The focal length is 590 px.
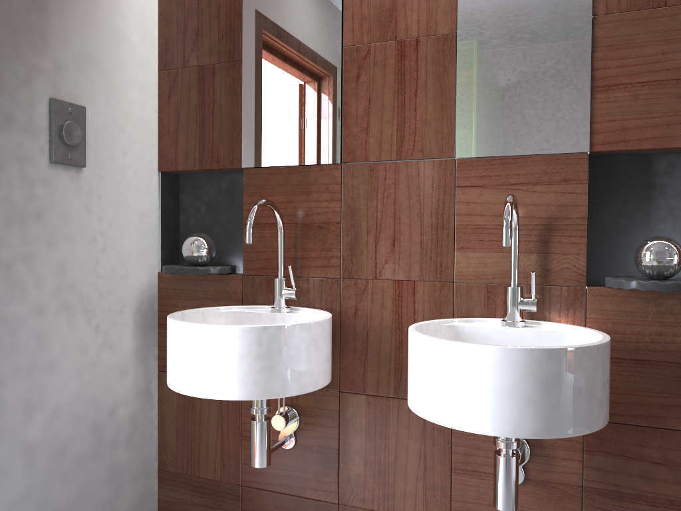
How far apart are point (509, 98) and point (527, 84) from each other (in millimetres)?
53

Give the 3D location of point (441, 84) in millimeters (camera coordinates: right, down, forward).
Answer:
(260, -440, 1522)

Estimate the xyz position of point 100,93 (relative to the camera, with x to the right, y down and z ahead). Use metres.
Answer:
(-0.67, -0.45, 1.64)

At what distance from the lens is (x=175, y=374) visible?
1.38m

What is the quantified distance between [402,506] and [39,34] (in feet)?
5.01

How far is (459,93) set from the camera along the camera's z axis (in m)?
1.50

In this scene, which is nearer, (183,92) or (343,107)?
(343,107)

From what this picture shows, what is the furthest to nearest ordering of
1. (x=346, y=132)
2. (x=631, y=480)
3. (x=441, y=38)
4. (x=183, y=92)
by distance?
(x=183, y=92), (x=346, y=132), (x=441, y=38), (x=631, y=480)

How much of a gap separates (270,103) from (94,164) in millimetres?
518

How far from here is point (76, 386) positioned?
1583 millimetres

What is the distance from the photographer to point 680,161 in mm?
1424

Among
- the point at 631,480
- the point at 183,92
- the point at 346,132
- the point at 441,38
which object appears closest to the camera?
the point at 631,480

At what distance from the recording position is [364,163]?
1608 millimetres

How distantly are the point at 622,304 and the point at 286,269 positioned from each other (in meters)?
0.88

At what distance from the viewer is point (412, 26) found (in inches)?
61.0

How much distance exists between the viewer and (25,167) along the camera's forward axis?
4.69 feet

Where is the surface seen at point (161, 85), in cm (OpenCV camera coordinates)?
(-57, -54, 186)

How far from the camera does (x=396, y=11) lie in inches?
61.6

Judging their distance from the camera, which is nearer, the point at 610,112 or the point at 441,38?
the point at 610,112

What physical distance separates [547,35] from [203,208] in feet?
3.77

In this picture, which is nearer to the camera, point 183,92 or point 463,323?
point 463,323

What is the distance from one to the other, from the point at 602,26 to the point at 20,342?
157cm

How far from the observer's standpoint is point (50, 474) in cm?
151
